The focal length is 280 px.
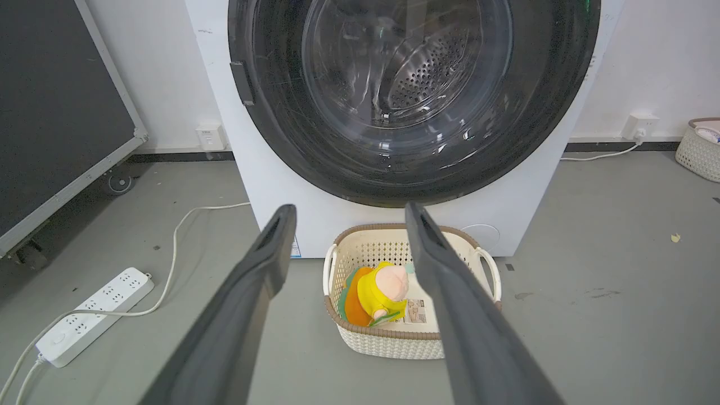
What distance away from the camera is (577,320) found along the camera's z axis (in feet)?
1.859

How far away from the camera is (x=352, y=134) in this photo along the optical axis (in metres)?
0.508

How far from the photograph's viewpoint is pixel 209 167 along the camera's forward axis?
3.797 feet

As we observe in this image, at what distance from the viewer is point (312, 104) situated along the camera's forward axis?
461mm

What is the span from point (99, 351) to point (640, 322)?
1.169 m

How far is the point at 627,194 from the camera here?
2.831 feet

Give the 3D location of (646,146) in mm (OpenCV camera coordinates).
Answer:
(1168, -198, 1043)

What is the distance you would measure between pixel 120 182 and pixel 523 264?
1.374 meters

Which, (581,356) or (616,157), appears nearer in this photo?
(581,356)

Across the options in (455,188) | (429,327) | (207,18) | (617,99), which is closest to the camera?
(207,18)

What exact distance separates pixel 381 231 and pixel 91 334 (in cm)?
68.6

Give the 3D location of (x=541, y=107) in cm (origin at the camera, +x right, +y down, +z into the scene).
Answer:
(27.3, -13.0, 39.7)

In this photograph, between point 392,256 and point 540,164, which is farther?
point 392,256

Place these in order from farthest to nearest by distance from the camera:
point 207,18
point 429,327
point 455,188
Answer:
point 429,327
point 455,188
point 207,18

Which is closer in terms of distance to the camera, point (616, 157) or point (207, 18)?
point (207, 18)

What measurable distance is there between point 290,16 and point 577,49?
38.6cm

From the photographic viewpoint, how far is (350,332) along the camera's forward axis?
44.7 cm

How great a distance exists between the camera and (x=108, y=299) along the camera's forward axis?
643 millimetres

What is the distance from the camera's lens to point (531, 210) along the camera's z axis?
57.3 cm

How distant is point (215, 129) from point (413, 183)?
90.1cm

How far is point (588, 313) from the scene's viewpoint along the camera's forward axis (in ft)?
1.898

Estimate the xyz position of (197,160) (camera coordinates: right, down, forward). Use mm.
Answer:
(-695, -155, 1196)

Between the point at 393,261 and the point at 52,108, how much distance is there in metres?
1.032
